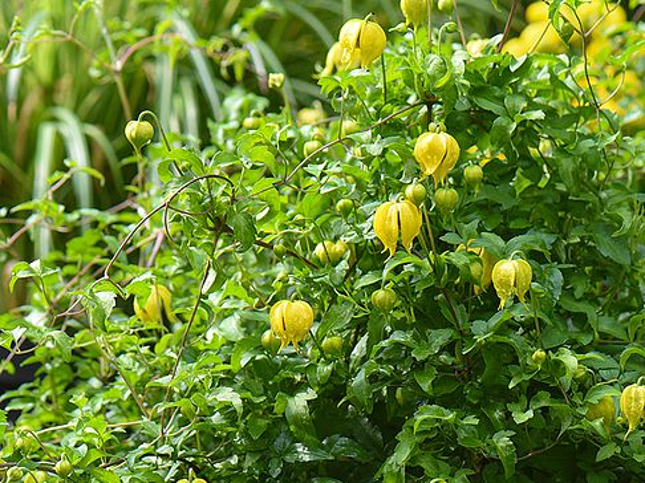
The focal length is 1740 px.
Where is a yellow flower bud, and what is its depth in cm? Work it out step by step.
Location: (397, 223)
Endpoints: (385, 247), (409, 202)
Span in pixels = √((409 − 385)² + (247 − 202)²) = 51 px
Real span ≈ 3.4 cm
Depth = focal length × real span ÷ span in pixels = 1740 × 3.4 ÷ 51 = 116.0 cm
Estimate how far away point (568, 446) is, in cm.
124.9
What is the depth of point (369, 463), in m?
1.30
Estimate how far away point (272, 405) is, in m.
1.26
